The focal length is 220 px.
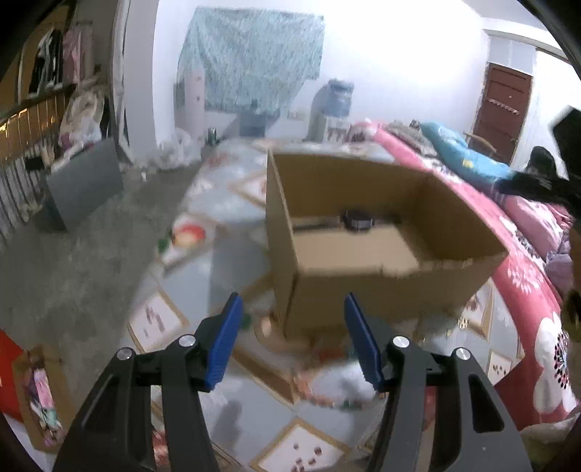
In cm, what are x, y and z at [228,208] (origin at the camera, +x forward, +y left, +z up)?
(36.2, 10.5, 6.2)

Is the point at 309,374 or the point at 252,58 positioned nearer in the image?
the point at 309,374

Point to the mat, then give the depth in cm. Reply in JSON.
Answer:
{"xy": [231, 420], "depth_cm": 14.5}

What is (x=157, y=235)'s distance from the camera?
94.5cm

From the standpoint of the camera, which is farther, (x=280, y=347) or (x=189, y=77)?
(x=189, y=77)

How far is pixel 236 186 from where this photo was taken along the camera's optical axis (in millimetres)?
417

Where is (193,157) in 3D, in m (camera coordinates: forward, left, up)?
(1.572, 0.785, 0.701)

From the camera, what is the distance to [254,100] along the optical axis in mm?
1765

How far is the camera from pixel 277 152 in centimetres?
29.1

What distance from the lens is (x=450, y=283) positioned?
0.191 m

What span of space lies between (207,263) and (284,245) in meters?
0.135

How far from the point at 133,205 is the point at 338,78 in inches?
79.05

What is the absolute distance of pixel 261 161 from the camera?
0.523m

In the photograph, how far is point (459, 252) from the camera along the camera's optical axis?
0.286 meters

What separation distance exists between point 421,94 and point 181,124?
2488 millimetres

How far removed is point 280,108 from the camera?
1858mm

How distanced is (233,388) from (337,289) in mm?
132

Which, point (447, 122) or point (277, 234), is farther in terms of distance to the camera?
point (447, 122)
